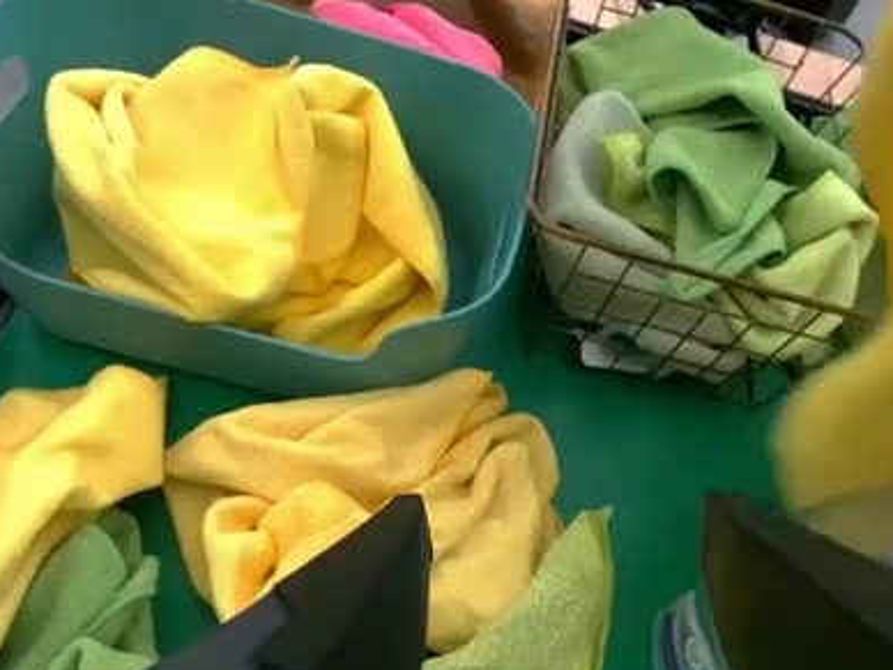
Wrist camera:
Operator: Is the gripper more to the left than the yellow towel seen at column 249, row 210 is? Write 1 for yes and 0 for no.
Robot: 0
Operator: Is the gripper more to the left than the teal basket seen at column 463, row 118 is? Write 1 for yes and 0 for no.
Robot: 0
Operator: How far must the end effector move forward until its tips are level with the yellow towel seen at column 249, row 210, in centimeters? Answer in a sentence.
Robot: Projected onto the approach axis, the distance from the fingertips to the yellow towel seen at column 249, row 210 comes to 27.7 centimeters.
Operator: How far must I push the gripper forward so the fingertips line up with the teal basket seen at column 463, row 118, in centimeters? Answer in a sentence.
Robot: The remaining forward travel before the fingers are even with the teal basket seen at column 463, row 118 is 37.4 centimeters.
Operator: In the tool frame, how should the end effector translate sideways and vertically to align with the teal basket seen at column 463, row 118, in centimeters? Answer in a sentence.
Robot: The sideways and vertical offset from the gripper's axis to the teal basket seen at column 463, row 118 is 2.5 centimeters to the left and 6.2 centimeters up.
